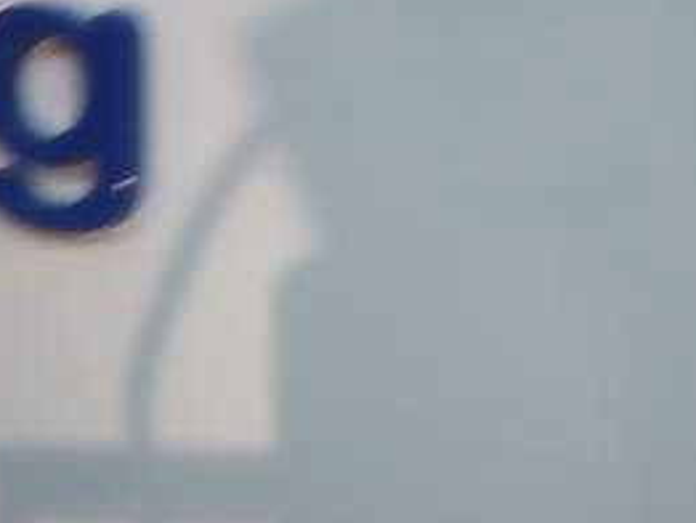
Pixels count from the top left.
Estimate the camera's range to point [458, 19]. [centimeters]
16.8

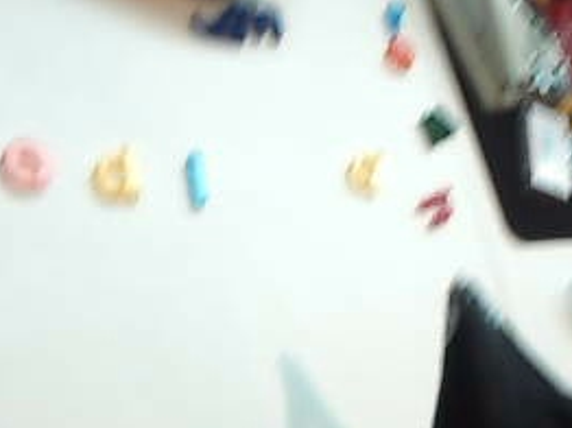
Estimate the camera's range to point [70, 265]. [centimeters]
51.3

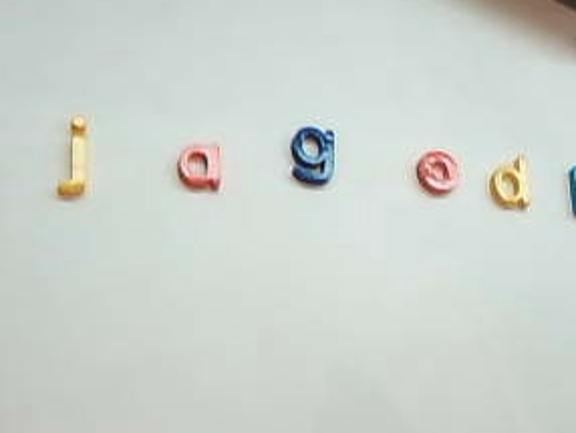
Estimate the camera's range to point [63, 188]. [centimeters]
44.9

